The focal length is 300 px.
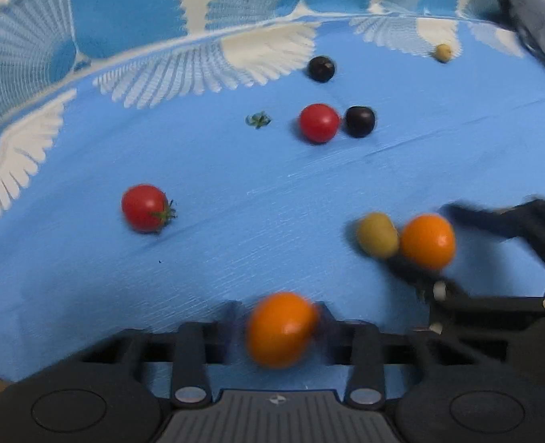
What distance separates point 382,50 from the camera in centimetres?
30.6

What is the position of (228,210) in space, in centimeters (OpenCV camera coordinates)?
(-2.8, -0.7, 19.1)

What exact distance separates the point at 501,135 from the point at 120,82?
1.358 ft

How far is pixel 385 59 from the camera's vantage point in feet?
0.971

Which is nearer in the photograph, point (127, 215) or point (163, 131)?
point (127, 215)

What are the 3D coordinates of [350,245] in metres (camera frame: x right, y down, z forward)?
(0.048, 0.015, 0.181)

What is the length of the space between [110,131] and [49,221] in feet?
0.312

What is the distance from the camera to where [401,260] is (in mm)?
165

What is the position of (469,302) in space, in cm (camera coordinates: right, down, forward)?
(9.4, 3.8, 11.6)

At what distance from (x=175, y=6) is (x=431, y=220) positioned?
1.124ft

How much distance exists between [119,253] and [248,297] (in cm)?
8.9

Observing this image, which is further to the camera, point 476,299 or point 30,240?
point 30,240

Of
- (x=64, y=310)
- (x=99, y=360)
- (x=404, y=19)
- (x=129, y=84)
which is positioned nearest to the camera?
(x=99, y=360)

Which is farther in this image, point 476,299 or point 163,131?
point 163,131

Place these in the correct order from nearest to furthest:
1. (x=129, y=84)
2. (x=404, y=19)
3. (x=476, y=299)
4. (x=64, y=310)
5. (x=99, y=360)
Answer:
(x=99, y=360)
(x=476, y=299)
(x=64, y=310)
(x=129, y=84)
(x=404, y=19)

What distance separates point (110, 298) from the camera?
16.0 cm

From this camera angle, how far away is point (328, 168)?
0.209 m

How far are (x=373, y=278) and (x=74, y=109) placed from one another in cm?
31.4

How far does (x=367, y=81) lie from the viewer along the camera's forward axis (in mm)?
268

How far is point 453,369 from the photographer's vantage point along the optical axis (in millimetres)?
61

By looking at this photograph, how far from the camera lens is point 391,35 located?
0.334 metres

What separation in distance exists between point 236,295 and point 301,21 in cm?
35.0

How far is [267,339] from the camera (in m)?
0.124
